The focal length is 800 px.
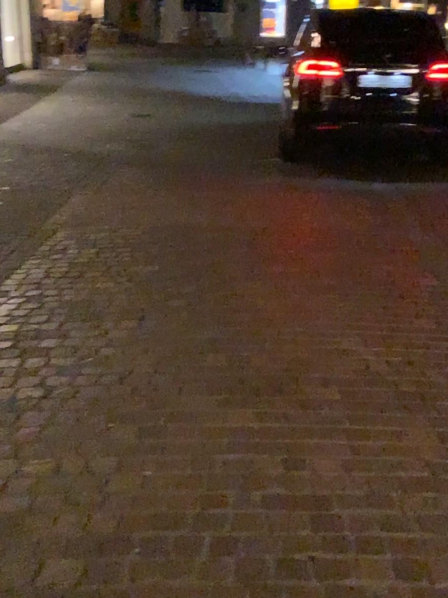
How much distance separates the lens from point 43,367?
3.46 metres

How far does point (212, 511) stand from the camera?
2.42 meters

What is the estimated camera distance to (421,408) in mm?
3077

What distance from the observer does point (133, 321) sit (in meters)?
3.95

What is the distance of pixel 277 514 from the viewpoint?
94.4 inches

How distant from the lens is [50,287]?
4481mm

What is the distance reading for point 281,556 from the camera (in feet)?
7.23

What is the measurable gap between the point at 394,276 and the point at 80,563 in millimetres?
2953

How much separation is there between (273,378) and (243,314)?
771 millimetres

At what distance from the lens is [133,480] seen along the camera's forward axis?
8.49 feet

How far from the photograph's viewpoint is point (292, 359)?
3.49m

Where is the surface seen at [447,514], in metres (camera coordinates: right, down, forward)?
(0.68, 0.66, 2.40)

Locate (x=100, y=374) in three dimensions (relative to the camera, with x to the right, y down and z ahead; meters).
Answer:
(-0.51, 0.32, 3.37)

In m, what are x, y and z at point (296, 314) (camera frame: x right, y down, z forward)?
(0.37, 0.08, 4.04)
